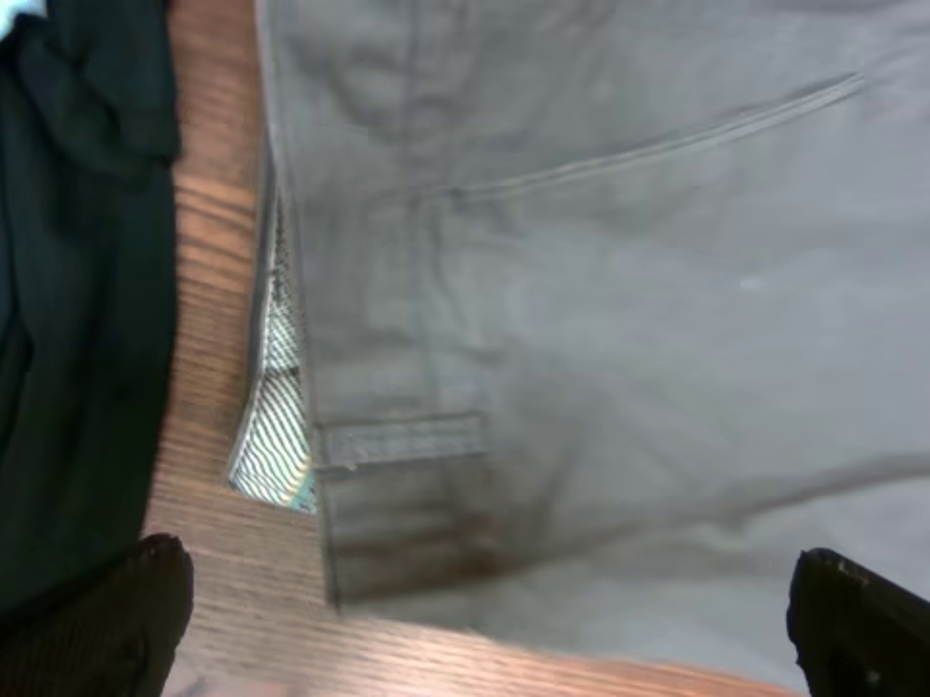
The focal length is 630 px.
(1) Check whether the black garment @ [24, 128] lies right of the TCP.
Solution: no
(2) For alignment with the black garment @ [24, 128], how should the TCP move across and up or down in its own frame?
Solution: It's 4.8 in left and 2.1 in up.
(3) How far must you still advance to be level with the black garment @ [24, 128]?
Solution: Roughly 4.0 in ahead of the tips.
